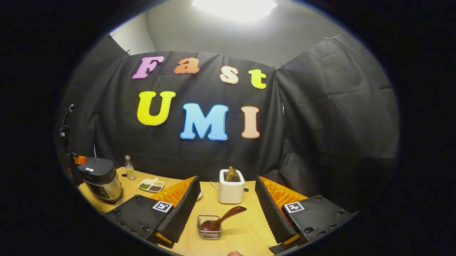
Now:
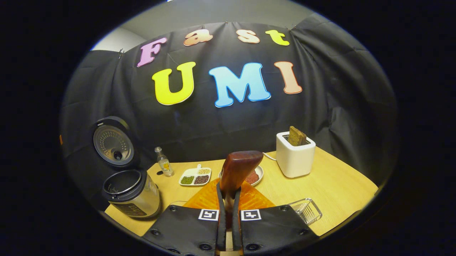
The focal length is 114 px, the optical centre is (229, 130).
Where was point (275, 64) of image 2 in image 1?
[241, 108]
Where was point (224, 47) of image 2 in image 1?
[205, 83]
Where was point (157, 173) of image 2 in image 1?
[122, 175]
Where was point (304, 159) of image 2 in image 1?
[233, 192]
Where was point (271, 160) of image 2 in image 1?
[214, 188]
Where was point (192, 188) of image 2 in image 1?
[146, 192]
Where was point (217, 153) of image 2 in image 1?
[172, 173]
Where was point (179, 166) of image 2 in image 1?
[141, 175]
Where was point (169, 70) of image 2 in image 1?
[154, 93]
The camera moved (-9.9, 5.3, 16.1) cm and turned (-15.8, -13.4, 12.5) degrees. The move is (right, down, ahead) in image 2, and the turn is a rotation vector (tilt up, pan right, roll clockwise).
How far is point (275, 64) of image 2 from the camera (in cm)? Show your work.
In image 1: (241, 108)
Lens distortion: too large to triangulate
Depth by eye ≈ 65.2 cm
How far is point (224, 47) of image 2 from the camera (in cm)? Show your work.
In image 1: (205, 83)
Lens distortion: too large to triangulate
Depth by eye ≈ 62.6 cm
